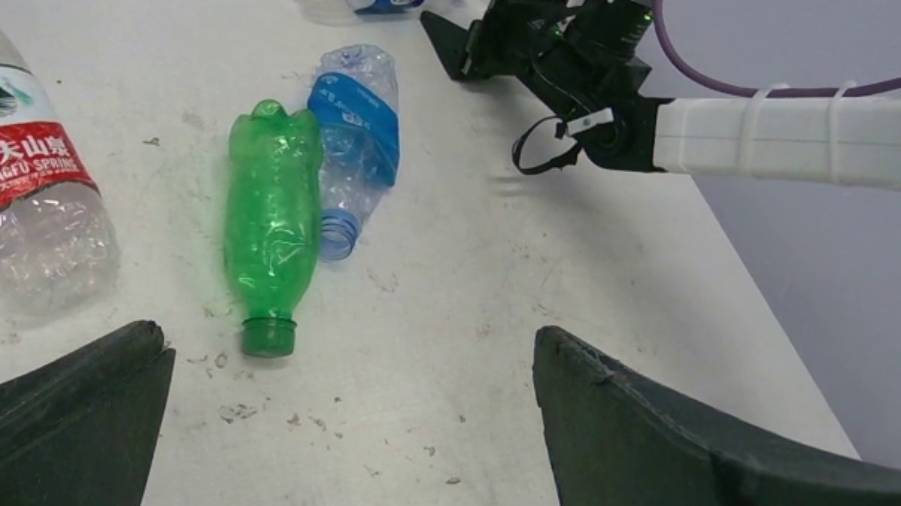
As the camera sees it, on which side, right or left, is the green bottle at (273, 142) free to be touched without a sideways swipe also catching the red-labelled bottle at (15, 181)?
Right
Seen from the camera, does reaching the green bottle at (273, 142) from its right put the hand between the red-labelled bottle at (15, 181) and the green bottle at (273, 142)?
No
